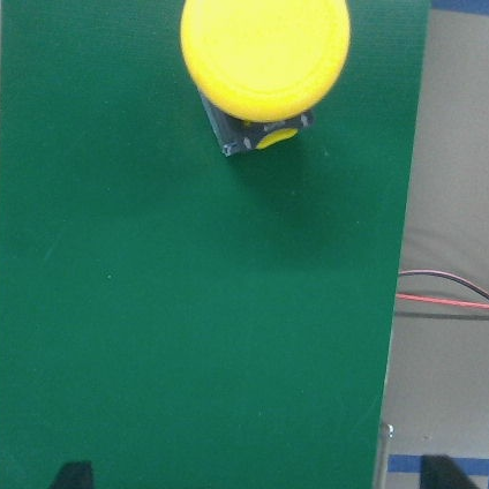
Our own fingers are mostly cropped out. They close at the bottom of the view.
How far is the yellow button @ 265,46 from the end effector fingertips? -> 117 mm.
